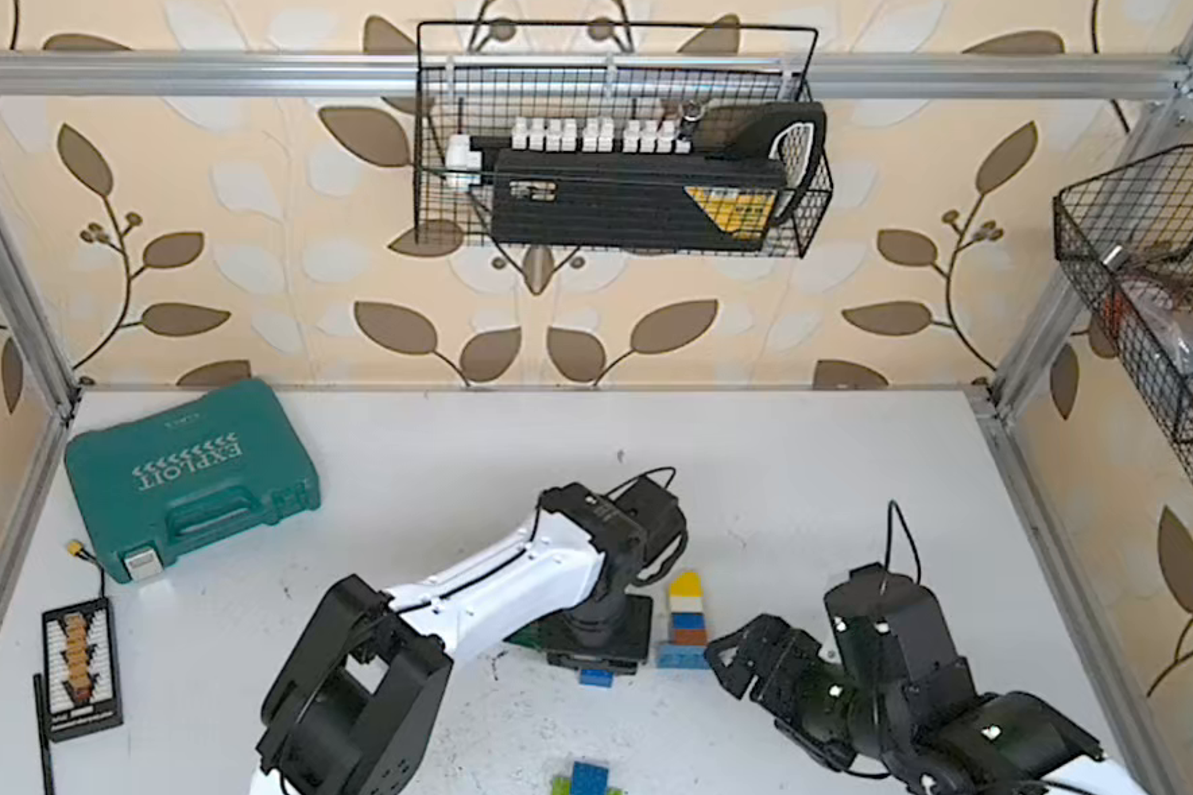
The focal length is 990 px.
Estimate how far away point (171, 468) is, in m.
1.086
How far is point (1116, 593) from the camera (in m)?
1.075
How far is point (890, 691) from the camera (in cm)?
60.9
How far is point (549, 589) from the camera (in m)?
0.695
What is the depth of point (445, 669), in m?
0.585
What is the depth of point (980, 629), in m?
1.017
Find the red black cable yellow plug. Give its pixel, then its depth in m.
(103, 593), 1.036 m
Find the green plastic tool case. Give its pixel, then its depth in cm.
(163, 489), 107.3 cm
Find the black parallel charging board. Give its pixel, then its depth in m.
(88, 670), 0.970 m
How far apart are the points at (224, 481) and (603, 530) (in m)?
0.502
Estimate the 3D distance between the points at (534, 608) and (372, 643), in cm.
12.2
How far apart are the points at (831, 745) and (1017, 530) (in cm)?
55.7
